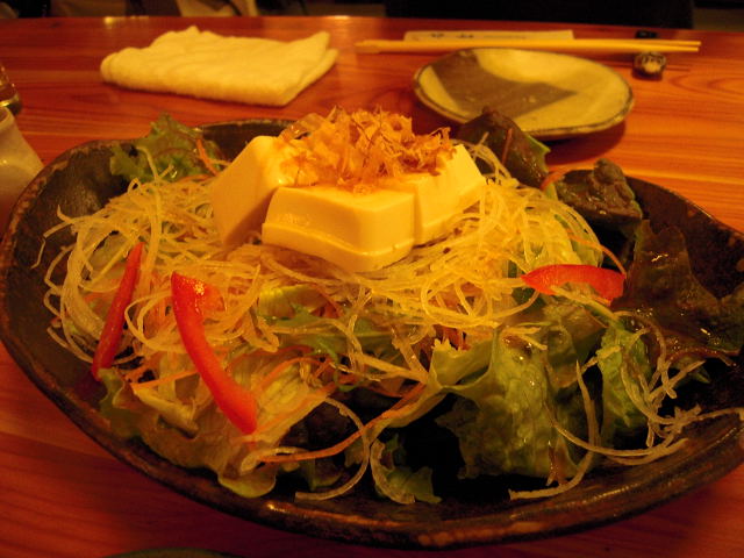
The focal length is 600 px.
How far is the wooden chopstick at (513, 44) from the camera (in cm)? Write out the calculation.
Edges: (356, 46), (700, 46)
Real size ≈ 24.7 cm
Size in pixels = 700 - 356 = 344 px
Depth = focal length × real size / size in pixels = 600 × 24.7 / 344 = 43.1 cm
